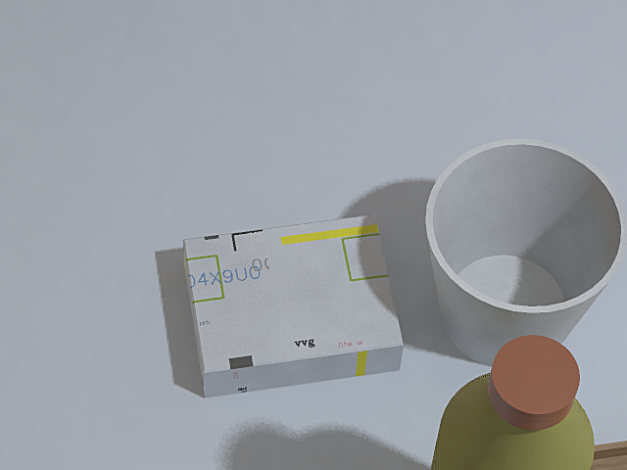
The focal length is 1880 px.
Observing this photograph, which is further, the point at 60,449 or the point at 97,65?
the point at 97,65

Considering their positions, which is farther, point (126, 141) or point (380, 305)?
point (126, 141)

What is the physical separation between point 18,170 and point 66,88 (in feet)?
0.168

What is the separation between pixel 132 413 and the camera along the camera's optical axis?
2.692 ft

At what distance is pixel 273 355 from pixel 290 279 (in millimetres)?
38

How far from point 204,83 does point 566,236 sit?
19.7 cm

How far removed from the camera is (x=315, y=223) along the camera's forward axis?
2.762 ft

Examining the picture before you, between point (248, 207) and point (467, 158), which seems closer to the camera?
point (467, 158)

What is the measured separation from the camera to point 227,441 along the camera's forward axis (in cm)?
81.5

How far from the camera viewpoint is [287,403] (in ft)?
2.707

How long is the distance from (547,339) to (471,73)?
297mm

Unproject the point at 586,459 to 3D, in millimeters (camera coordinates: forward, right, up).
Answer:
(675, 98, -81)

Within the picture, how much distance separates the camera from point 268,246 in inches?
32.89

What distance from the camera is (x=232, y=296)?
0.822 metres

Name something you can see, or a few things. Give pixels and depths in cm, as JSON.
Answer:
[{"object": "box", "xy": [291, 305], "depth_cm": 82.0}]

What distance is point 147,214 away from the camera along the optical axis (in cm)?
87.2

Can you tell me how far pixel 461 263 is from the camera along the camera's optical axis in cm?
85.3

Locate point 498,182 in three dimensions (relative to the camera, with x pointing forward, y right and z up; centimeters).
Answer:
(82.2, 8.1, 2.3)
